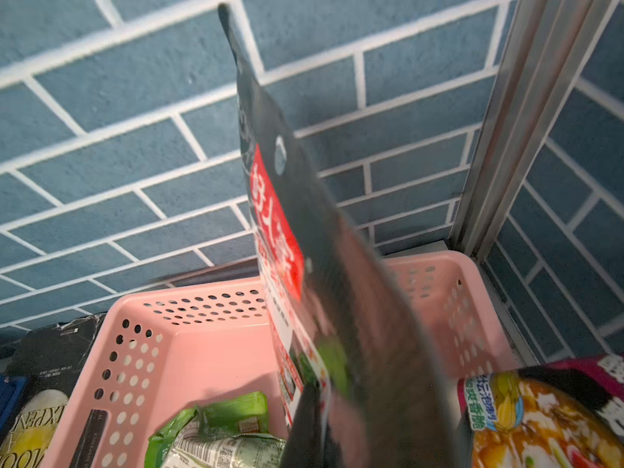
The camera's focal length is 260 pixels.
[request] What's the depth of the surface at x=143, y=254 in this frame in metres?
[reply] The surface at x=143, y=254 is at a depth of 0.277 m.
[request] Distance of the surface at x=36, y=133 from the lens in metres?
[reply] The depth of the surface at x=36, y=133 is 0.176 m.
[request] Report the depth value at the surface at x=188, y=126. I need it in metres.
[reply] Measured from the camera, the surface at x=188, y=126 is 0.187 m away.
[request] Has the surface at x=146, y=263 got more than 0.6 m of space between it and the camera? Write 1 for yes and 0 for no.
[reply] 0
